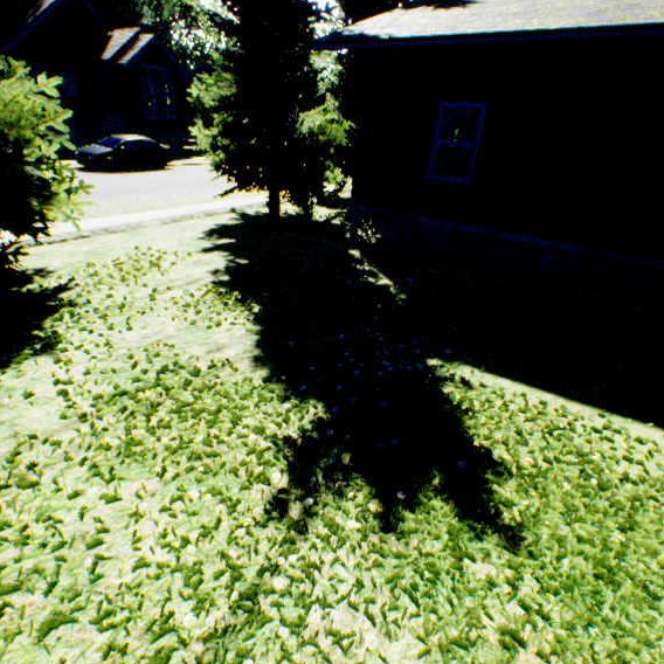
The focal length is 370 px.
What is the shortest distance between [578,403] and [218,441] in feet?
14.3

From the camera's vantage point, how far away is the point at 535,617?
8.68 feet

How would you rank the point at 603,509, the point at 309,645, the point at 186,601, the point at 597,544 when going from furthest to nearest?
1. the point at 603,509
2. the point at 597,544
3. the point at 186,601
4. the point at 309,645

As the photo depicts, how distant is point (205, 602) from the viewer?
2.55 meters

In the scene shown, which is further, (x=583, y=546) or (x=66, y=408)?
(x=66, y=408)

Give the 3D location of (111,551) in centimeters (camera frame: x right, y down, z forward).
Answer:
(-167, 165, 288)

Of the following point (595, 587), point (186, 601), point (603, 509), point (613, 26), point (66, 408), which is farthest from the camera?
point (613, 26)

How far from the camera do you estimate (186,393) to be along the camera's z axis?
452cm

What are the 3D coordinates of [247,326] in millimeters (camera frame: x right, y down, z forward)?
(-1367, -90, 6031)

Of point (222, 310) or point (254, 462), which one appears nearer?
point (254, 462)

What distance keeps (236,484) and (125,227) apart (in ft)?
31.1

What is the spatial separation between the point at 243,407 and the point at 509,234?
22.9 ft

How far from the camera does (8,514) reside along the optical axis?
3056mm

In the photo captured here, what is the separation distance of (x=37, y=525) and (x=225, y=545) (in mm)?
1502

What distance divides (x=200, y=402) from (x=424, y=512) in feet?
8.70

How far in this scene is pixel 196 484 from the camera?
11.2 feet

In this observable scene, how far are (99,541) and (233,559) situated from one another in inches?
41.1

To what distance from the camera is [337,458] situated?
12.4 ft

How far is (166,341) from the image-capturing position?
538cm

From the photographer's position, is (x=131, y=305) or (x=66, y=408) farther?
(x=131, y=305)

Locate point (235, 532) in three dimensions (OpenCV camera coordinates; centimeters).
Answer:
(-78, 161, 306)

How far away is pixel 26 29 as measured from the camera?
2449 cm

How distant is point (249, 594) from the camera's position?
8.60 feet
